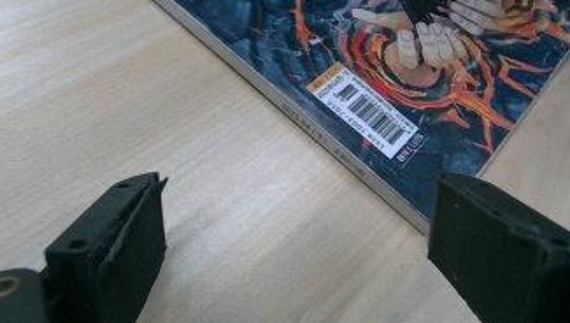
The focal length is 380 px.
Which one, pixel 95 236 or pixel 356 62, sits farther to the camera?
pixel 356 62

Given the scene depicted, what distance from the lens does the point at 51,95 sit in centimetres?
12.8

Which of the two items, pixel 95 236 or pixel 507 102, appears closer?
pixel 95 236

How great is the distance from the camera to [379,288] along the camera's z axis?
0.12 m

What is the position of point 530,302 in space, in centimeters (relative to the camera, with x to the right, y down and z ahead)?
(4.2, 2.4, 6.6)

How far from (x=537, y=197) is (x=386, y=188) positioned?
6.3cm

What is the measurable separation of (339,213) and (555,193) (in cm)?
8.9

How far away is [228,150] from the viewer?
0.432ft

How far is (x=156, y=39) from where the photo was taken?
5.88 inches

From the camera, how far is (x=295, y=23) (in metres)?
0.16

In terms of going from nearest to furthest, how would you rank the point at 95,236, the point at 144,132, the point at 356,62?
1. the point at 95,236
2. the point at 144,132
3. the point at 356,62

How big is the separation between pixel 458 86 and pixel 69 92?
0.15 m

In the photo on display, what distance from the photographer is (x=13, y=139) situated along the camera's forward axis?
0.386 ft

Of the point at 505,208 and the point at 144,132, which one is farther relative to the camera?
the point at 144,132

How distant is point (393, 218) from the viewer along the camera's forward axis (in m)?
0.13

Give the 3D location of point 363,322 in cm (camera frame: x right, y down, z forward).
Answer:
(2.3, 4.7, 11.2)

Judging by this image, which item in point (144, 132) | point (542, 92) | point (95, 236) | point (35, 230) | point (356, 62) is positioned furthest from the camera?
point (542, 92)

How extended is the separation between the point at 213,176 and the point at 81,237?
64 mm

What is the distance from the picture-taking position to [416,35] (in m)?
0.17

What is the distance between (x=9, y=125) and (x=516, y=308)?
14.5cm

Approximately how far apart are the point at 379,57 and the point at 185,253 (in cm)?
10.8

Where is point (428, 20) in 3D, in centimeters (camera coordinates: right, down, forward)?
(6.5, -6.4, 17.5)

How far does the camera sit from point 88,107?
0.13 meters
